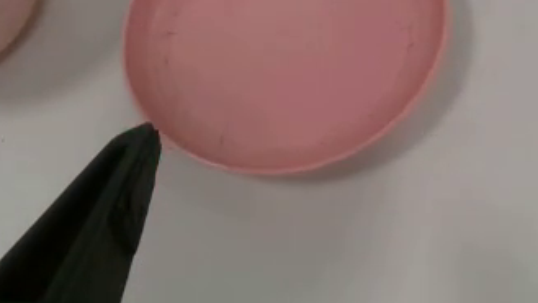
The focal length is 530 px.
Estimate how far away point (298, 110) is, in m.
0.270
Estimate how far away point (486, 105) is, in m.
0.256
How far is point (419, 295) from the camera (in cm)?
22.8
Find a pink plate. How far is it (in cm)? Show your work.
Position in the image: (285, 28)
Edges: (125, 31), (447, 31)
Apparent span = 447 − 125 = 322 px
Physical span ≈ 16.9 cm
Depth = focal length × physical span / apparent span = 530 × 16.9 / 322 = 27.8 cm
